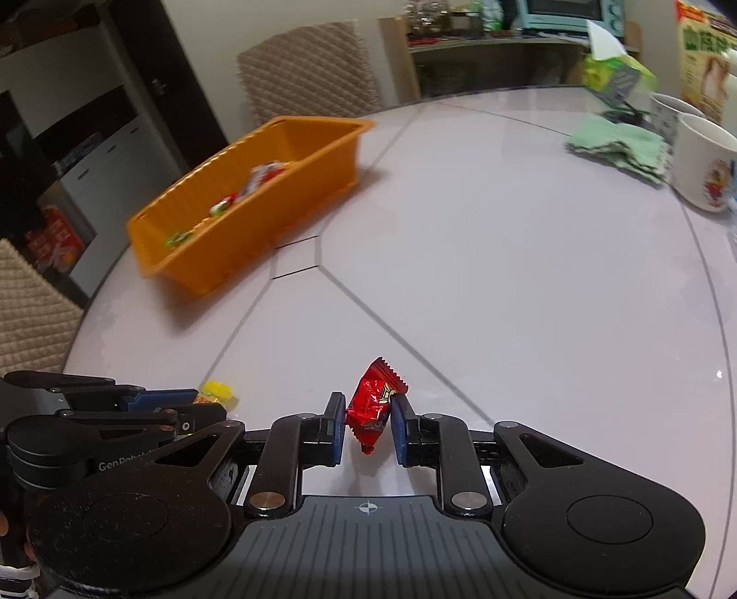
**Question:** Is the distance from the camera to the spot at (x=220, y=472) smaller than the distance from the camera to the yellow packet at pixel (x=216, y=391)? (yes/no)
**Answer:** yes

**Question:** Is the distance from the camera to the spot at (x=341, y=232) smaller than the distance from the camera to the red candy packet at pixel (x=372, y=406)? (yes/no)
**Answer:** no

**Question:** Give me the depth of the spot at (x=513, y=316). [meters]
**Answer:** Roughly 0.213 m.

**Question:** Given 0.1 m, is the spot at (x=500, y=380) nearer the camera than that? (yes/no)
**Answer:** no

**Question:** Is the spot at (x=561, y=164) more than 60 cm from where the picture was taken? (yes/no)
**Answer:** no

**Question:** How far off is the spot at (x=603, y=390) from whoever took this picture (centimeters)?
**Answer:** Close to 16.5 cm.

